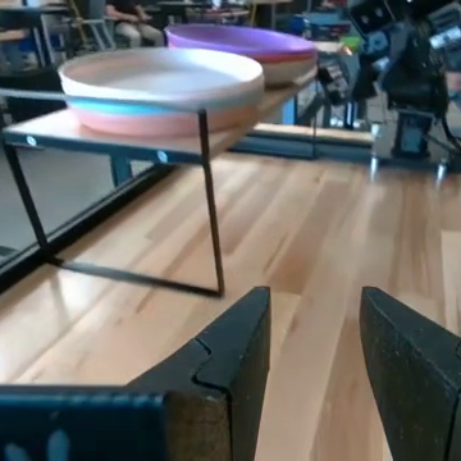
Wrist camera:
the plate at (196, 78) from fingertips, gripper axes - Left: 10.7 centimetres, then up: 6.1 centimetres, then forward: 38.8 centimetres.
